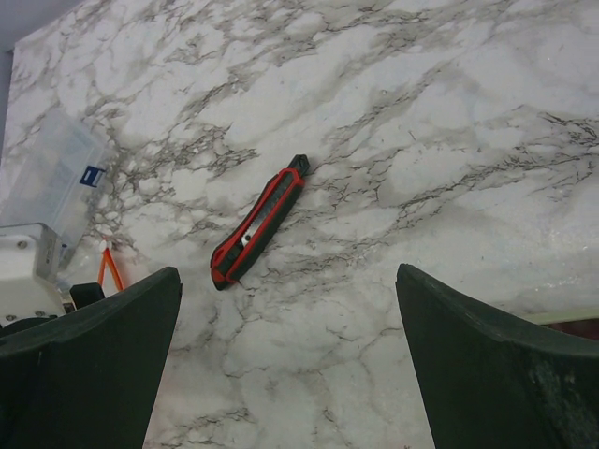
Please report the distance between the lens and point [289, 400]. Report lengths in centimeters. Number only. Answer: 34.0
Need the closer of point [426, 367] and point [290, 136] to the camera. Answer: point [426, 367]
Compute the depth of point [282, 34] in camera coordinates. Report lengths in centimeters. Number only. Answer: 40.3
is point [85, 326] closer than 4 centimetres to the camera Answer: no
